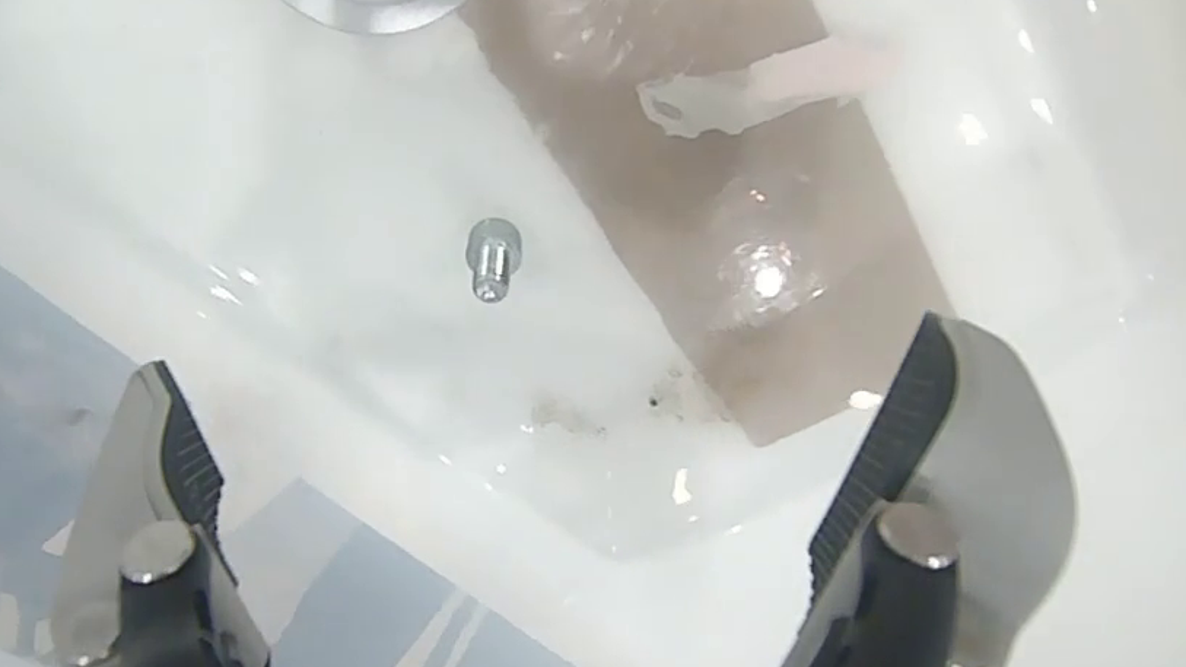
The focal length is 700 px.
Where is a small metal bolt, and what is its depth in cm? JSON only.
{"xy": [492, 256], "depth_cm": 16.2}
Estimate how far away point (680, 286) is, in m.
0.17
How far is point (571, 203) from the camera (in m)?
0.16
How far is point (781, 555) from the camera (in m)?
0.23
